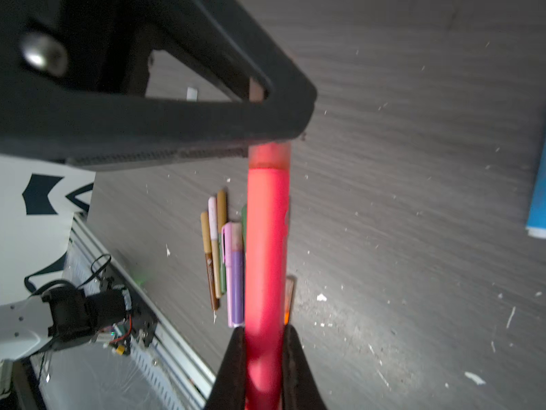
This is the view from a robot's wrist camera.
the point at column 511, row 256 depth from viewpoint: 18.9 centimeters.
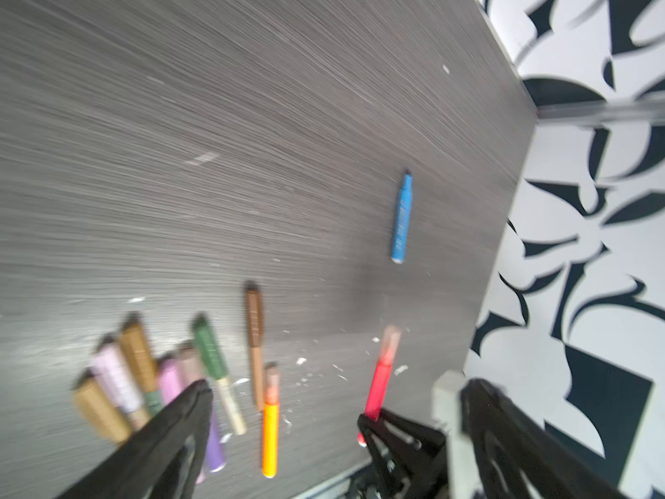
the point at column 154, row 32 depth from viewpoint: 18.9 centimeters.
